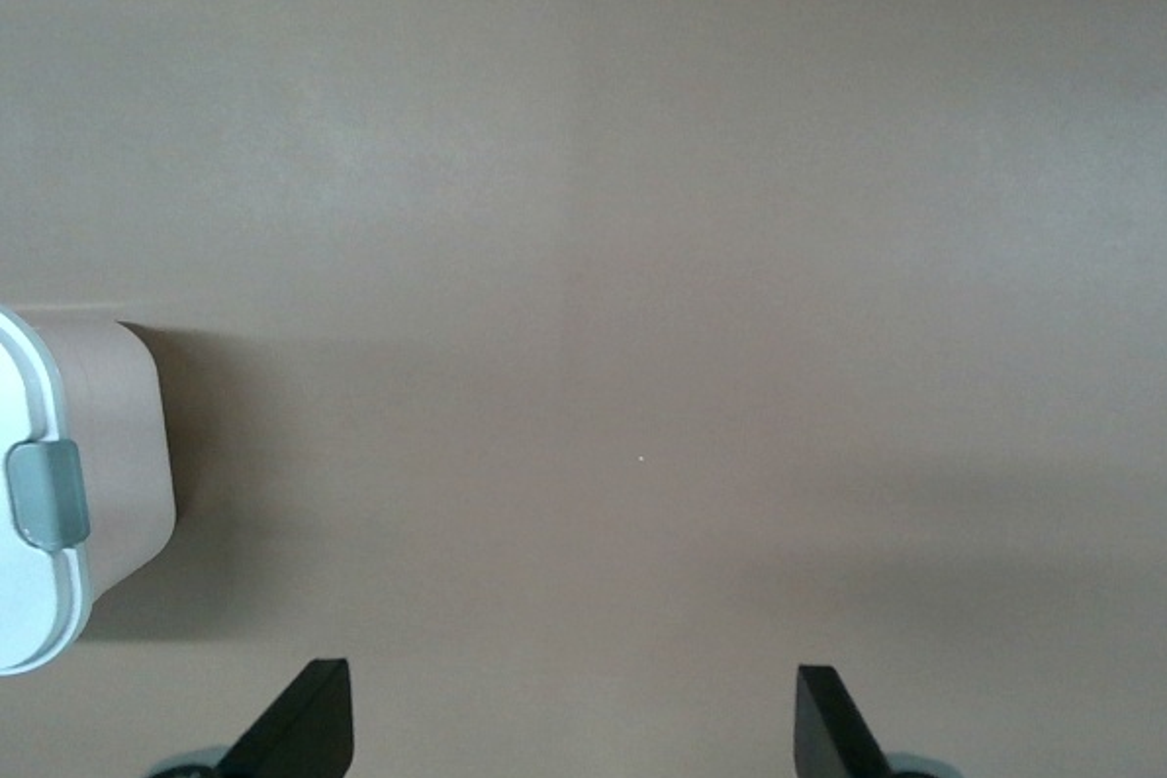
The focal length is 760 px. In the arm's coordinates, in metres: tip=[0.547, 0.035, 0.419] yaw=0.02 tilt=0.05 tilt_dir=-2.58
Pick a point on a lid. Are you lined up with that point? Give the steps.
Lid: at (46, 583)
Where the gripper would land: (635, 409)
Gap right in the picture ≈ -0.347 m
Gap up in the picture ≈ -0.080 m
Picture right, in the arm's axes = (cos(yaw), sin(yaw)) = (cos(0.02), sin(0.02)) = (1.000, 0.020)
Picture up, in the arm's axes = (-sin(yaw), cos(yaw)) = (-0.020, 1.000)
Move = gap right * picture right + gap up * picture up = -0.347 * (1.000, 0.020) + (-0.080) * (-0.020, 1.000) = (-0.345, -0.087) m
Target = tip + move = (0.547, 0.035) + (-0.345, -0.087) = (0.202, -0.052) m
Length of the move = sqrt((-0.345)^2 + (-0.087)^2) = 0.356 m
Lined up (within 0.02 m)? 0.356 >= 0.02, so no
